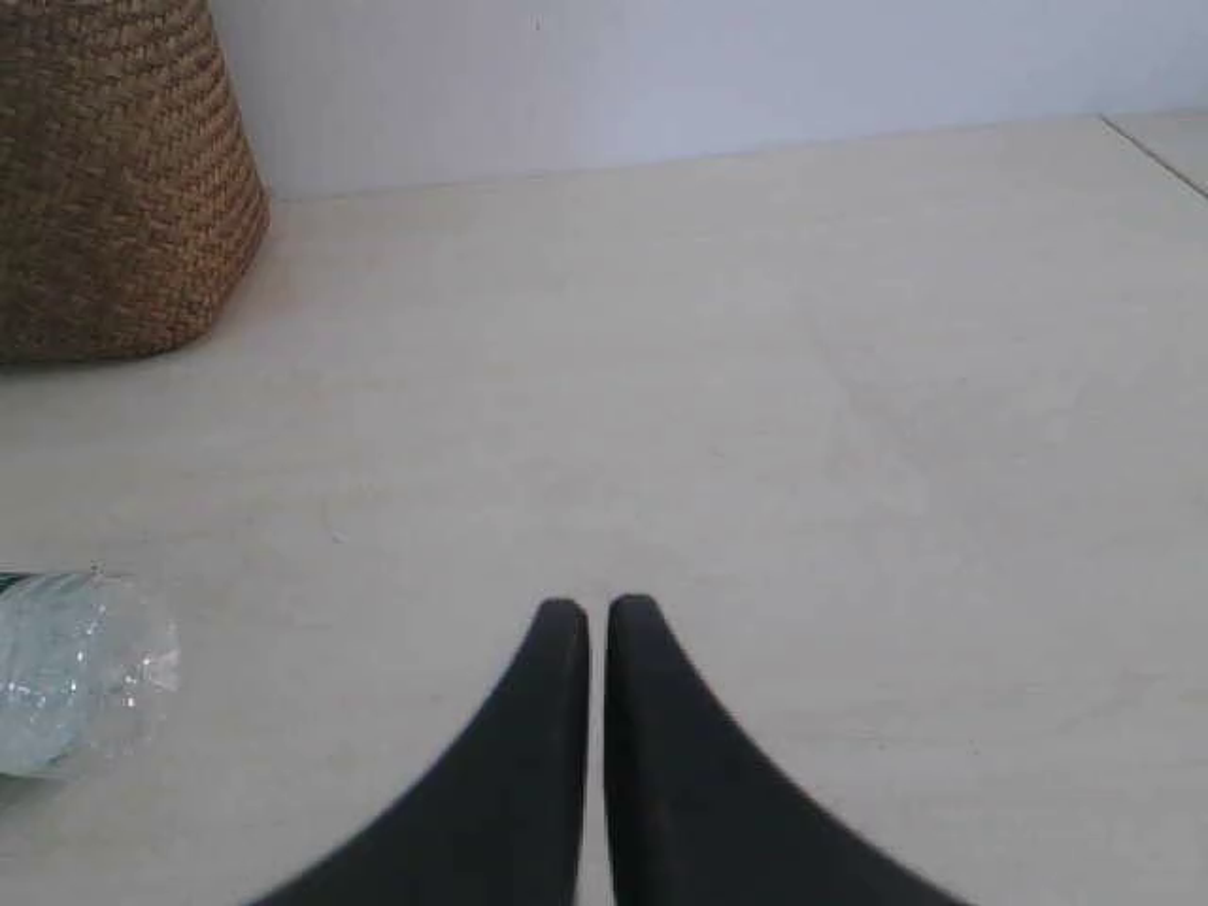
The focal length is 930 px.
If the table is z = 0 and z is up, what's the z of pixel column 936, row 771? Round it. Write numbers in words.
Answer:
Zero centimetres.
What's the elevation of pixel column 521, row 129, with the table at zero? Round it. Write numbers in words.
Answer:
Three centimetres.
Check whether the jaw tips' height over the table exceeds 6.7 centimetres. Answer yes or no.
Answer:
Yes.
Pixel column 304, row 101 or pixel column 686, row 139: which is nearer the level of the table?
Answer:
Pixel column 686, row 139.
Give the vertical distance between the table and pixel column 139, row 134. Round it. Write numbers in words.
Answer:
Twelve centimetres.
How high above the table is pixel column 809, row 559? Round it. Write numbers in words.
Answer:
Zero centimetres.
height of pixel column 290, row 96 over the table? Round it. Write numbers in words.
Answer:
Seven centimetres.
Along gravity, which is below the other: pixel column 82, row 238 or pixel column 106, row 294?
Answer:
Pixel column 106, row 294.
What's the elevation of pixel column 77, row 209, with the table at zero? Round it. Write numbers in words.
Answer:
Nine centimetres.
